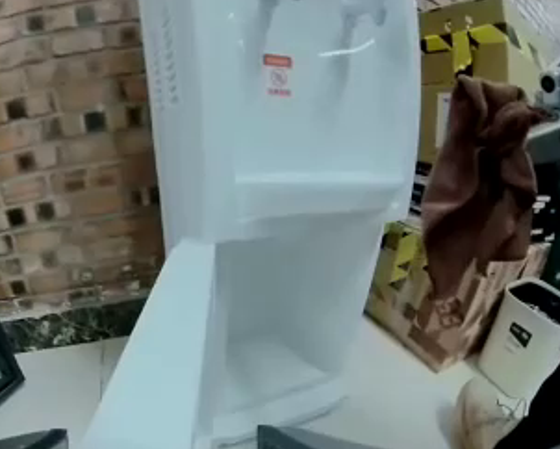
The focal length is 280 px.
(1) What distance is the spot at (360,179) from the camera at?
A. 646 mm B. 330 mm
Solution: B
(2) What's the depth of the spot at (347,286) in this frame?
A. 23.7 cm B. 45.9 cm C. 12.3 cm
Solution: B
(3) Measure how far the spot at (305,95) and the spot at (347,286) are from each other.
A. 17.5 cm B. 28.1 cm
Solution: B
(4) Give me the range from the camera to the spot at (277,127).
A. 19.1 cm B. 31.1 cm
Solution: B
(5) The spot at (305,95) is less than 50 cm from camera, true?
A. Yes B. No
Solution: A
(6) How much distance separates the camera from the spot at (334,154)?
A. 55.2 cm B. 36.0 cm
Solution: B
